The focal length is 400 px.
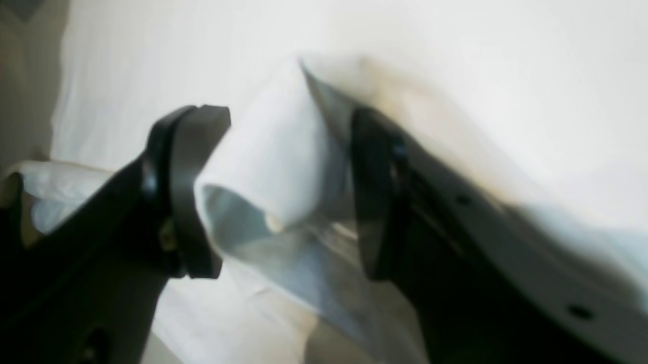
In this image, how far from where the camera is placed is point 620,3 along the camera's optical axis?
14.0cm

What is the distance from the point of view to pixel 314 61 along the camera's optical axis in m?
0.212

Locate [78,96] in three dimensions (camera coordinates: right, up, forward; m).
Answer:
(-0.259, 0.090, 0.393)

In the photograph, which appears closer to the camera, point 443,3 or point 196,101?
point 443,3

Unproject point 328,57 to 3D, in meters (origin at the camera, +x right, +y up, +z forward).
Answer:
(0.002, 0.065, 0.207)

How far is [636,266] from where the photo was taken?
0.136 meters

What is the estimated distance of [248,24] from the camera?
0.243 metres

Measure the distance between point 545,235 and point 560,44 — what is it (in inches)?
2.72

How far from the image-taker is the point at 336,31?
0.672 ft

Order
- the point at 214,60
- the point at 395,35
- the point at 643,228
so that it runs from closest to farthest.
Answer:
the point at 643,228, the point at 395,35, the point at 214,60

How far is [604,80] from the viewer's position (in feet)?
0.466

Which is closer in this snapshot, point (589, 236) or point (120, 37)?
point (589, 236)

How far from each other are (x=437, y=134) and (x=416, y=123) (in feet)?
0.036

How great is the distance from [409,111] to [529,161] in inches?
2.04

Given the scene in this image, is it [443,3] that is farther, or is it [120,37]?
[120,37]

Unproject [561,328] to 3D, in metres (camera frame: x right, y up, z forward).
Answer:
(0.030, -0.018, 0.053)

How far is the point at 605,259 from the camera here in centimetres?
14.0

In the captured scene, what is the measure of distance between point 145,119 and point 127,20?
0.102 m

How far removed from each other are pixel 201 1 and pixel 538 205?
0.809 ft

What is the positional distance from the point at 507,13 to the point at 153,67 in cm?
25.7

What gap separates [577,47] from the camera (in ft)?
0.481

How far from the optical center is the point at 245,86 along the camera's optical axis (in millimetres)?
243

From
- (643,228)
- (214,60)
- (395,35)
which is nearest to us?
(643,228)
